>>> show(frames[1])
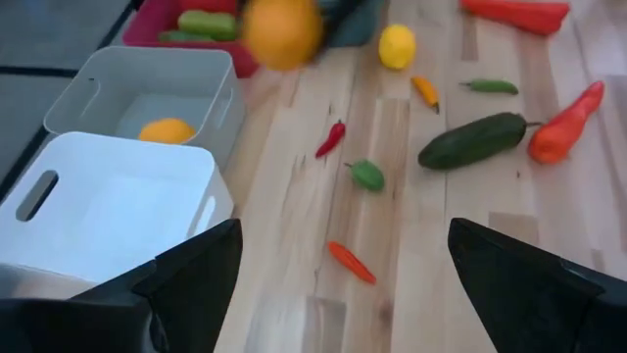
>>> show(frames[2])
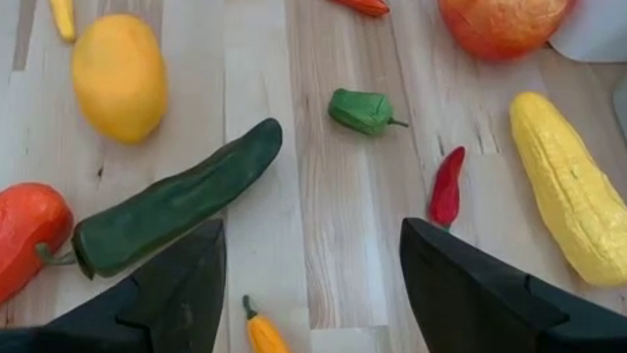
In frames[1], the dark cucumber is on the right.
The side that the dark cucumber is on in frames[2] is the left.
